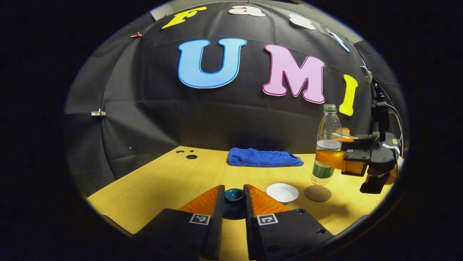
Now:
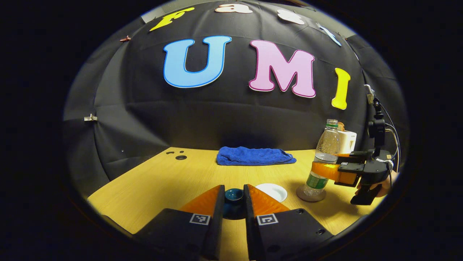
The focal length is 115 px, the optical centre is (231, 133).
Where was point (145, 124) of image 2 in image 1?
[156, 122]
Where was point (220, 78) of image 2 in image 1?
[235, 80]
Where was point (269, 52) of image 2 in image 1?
[282, 57]
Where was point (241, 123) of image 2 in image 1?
[253, 126]
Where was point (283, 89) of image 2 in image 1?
[295, 94]
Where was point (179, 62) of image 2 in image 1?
[195, 63]
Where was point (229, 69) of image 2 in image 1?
[244, 72]
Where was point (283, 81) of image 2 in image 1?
[295, 86]
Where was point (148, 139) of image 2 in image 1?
[158, 137]
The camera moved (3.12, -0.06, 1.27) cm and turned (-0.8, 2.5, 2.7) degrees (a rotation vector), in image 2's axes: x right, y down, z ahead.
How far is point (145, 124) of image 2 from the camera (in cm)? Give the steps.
Match in image 1: (156, 122)
Lens distortion: too large to triangulate
Depth ≈ 50.7 cm
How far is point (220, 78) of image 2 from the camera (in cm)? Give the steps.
Match in image 1: (235, 80)
Lens distortion: too large to triangulate
Depth ≈ 43.9 cm
